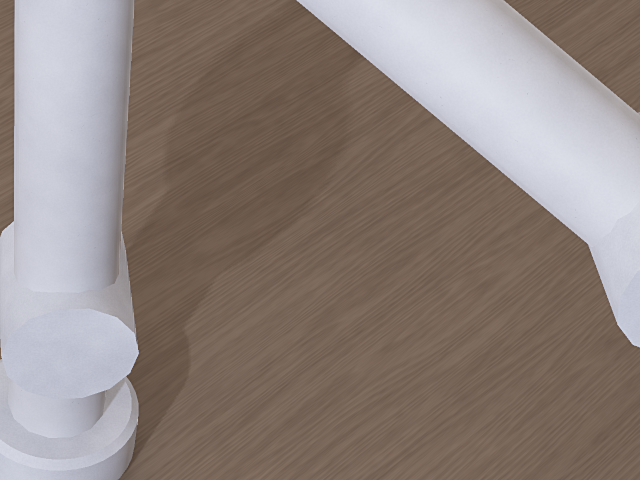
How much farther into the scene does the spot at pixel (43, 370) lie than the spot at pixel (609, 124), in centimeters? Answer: About 20.8cm.
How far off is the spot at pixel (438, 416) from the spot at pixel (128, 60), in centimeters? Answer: About 34.0cm.
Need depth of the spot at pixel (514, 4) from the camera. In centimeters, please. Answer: About 137.2cm.
